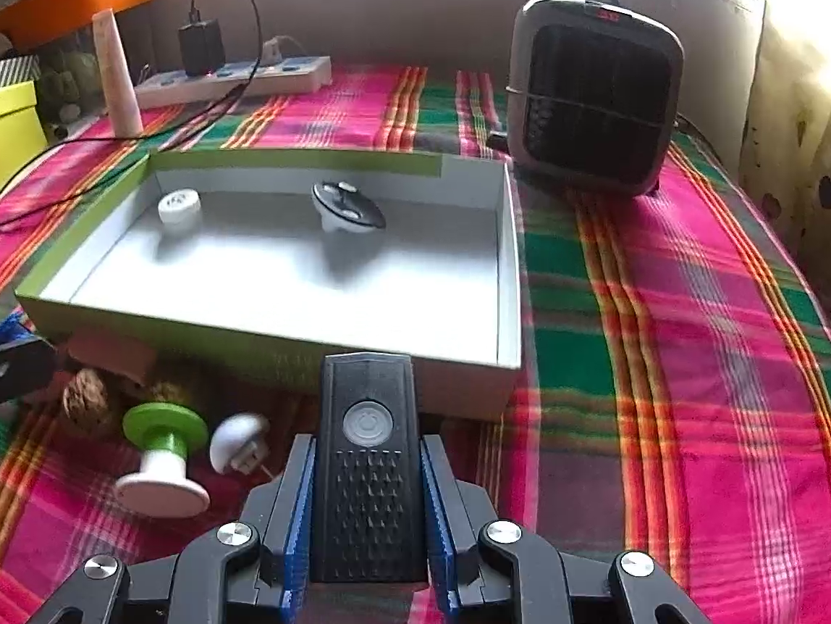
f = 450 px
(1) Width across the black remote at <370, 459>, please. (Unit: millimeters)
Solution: 26 mm
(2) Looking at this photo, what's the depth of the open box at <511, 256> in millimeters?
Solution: 185 mm
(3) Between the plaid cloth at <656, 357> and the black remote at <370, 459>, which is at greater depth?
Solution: the plaid cloth
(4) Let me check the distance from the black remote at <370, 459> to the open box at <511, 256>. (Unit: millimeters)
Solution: 120 mm
